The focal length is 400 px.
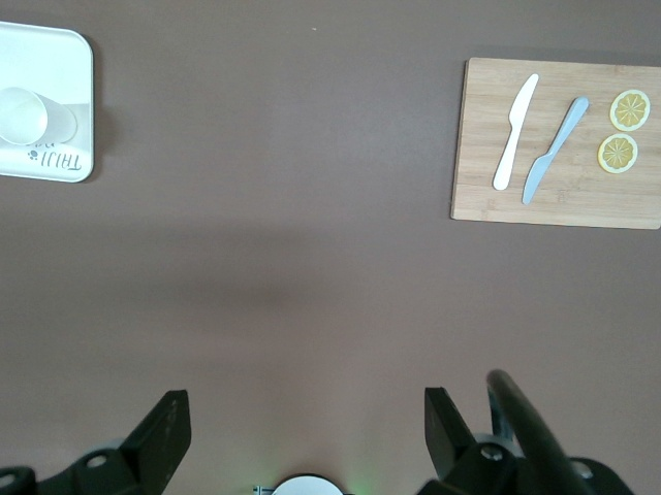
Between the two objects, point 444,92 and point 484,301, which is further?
point 484,301

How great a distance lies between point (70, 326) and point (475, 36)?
31.20 inches

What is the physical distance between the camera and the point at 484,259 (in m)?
0.642

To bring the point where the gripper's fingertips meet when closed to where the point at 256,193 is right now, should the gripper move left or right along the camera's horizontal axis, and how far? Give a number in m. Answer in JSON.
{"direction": "left", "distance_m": 0.108}

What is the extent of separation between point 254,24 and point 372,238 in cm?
36.4

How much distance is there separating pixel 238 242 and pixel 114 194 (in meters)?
0.209

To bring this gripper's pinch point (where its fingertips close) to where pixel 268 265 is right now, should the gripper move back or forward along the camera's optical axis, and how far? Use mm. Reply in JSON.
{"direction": "forward", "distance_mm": 482}

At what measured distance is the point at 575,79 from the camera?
1.904 feet

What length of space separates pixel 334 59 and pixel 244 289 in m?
0.382

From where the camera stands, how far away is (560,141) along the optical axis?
0.593 meters

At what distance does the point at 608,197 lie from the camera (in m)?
0.613

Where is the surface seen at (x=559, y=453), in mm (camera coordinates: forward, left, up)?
(97, -56, -50)

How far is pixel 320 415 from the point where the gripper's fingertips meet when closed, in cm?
57.9

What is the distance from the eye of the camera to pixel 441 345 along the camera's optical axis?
2.198 feet

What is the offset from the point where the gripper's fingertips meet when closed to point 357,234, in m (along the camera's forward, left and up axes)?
(0.472, -0.050, 0.083)

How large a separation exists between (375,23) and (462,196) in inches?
11.26

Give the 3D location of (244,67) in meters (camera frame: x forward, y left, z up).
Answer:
(0.592, 0.132, 0.271)

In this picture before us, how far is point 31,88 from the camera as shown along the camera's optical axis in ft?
1.957

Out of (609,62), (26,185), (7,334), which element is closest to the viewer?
(609,62)

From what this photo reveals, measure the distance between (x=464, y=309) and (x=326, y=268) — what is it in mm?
237

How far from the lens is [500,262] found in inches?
25.32

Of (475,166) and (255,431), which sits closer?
(475,166)

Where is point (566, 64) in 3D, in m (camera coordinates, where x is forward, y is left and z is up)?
(0.576, -0.340, 0.270)

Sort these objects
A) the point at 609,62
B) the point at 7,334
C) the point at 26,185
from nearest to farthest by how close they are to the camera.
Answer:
the point at 609,62, the point at 26,185, the point at 7,334

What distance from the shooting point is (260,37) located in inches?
22.99

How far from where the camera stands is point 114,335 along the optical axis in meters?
0.670

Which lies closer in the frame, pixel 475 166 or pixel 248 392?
pixel 475 166
